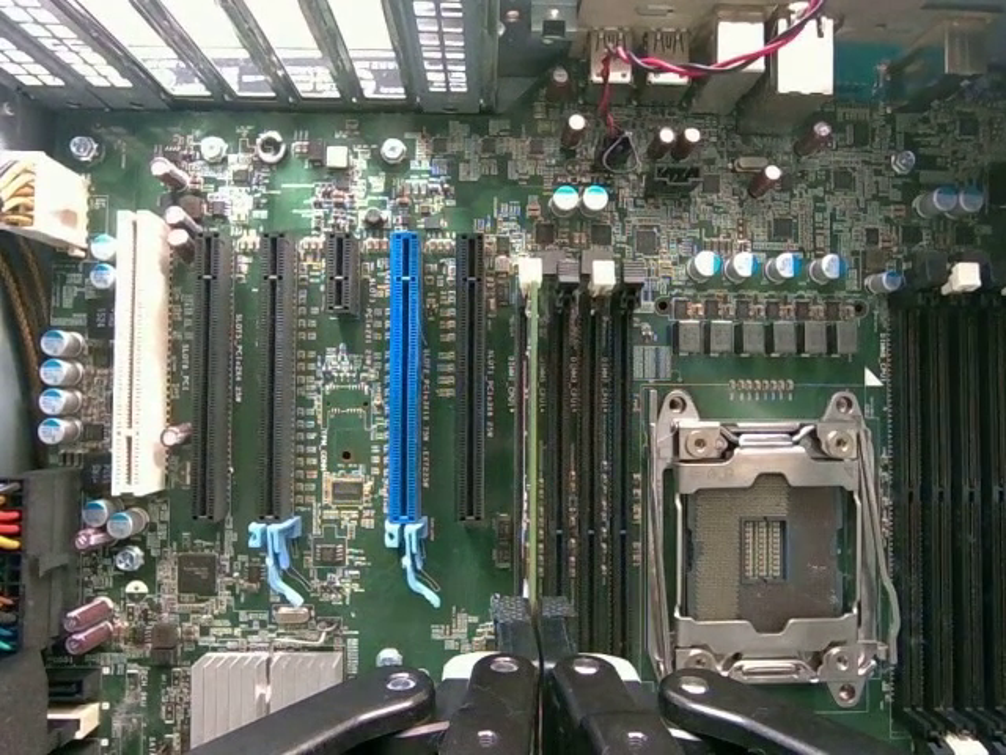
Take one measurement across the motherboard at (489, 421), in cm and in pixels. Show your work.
Physical size ≈ 26.9 cm
Edges: (49, 426), (890, 417)
Size in the image = √((890 − 49)² + (426 − 417)²) = 841 px
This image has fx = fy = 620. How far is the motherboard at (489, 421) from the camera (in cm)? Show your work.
Distance = focal length × physical size ÷ size in the image = 620 × 26.9 ÷ 841 = 19.8 cm
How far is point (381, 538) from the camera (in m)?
0.198
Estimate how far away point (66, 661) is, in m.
0.191
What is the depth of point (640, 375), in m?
0.202
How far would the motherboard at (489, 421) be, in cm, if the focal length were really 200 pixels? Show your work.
Distance = focal length × physical size ÷ size in the image = 200 × 26.9 ÷ 841 = 6.4 cm
